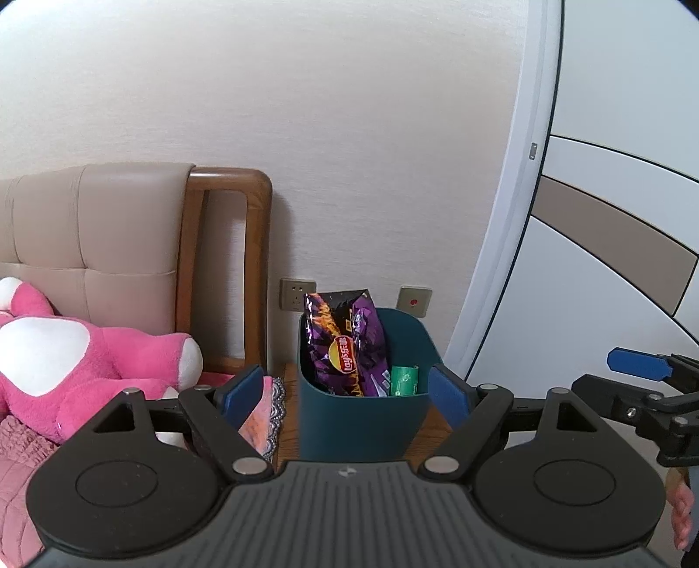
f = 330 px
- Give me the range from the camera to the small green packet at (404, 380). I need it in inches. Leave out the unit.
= 20.2
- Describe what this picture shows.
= A black gripper with blue tips faces a bin holding a purple packet and a green item, with a bed and a pink plush toy on the left and a white panelled door on the right.
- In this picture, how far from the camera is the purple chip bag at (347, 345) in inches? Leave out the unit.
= 20.4
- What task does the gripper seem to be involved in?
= It seems to be putting rubbish into a bin beside a bed.
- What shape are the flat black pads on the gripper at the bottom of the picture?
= Round, like discs
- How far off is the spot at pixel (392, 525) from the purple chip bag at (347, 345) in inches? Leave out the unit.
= 18.7
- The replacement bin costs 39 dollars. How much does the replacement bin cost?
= 39 dollars
